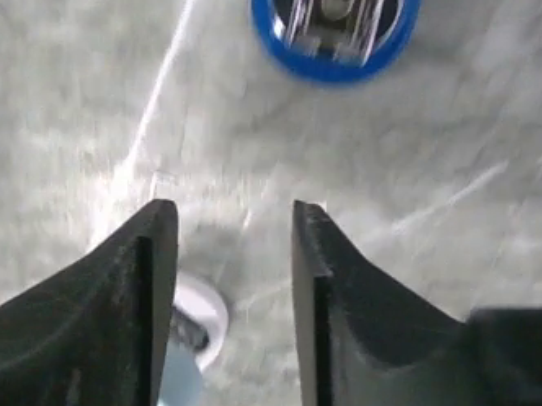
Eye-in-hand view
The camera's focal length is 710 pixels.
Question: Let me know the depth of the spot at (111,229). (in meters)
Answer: I'd estimate 0.190 meters.

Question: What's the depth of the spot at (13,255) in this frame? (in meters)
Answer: Somewhere near 0.197 meters.

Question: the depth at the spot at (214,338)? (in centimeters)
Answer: It's about 20.0 centimeters away.

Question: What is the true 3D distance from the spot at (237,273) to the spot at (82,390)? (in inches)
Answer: About 4.6 inches.

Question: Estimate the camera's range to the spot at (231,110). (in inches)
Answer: Roughly 6.8 inches from the viewpoint.

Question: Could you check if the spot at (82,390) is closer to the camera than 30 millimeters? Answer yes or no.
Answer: no

